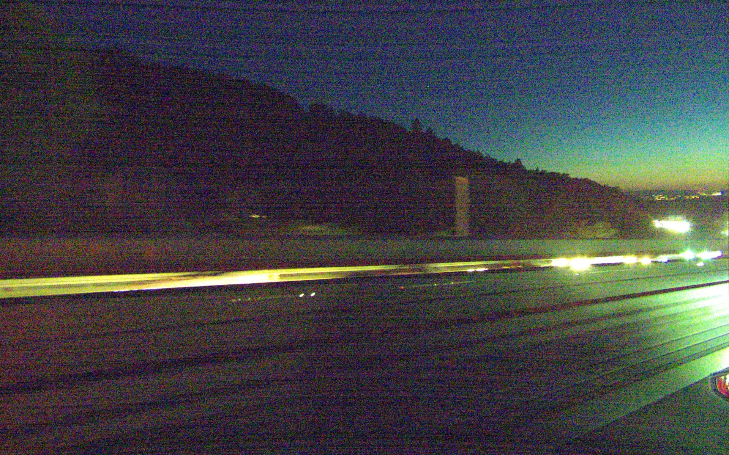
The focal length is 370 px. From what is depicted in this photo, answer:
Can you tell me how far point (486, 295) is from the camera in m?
3.37

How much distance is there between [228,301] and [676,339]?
627 centimetres

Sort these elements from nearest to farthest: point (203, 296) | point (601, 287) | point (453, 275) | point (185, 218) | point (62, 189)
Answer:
1. point (203, 296)
2. point (453, 275)
3. point (601, 287)
4. point (62, 189)
5. point (185, 218)

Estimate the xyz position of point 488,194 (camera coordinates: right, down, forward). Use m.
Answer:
(19.65, -5.54, 60.38)

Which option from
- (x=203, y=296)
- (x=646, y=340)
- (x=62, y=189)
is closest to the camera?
(x=203, y=296)

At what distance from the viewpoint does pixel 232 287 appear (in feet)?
7.56

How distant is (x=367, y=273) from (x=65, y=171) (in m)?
36.5

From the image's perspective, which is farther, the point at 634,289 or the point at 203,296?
the point at 634,289

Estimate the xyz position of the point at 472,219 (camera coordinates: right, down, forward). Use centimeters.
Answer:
(1652, -161, 5872)

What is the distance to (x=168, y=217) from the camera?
234 feet

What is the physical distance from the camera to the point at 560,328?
3.92 m

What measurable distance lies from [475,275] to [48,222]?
41.4 metres

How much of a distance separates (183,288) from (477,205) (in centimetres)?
5709

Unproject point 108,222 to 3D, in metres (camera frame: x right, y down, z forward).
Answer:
(-48.11, -1.36, 69.47)

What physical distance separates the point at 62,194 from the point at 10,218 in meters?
4.60

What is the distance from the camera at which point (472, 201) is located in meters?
56.8

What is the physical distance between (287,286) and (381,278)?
77 centimetres

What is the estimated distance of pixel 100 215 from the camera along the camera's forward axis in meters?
65.8

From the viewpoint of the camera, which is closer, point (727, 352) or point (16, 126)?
point (727, 352)

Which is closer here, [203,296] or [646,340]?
[203,296]

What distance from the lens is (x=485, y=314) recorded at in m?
3.33

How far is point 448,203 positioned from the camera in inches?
2550

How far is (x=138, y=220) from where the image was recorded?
239 ft
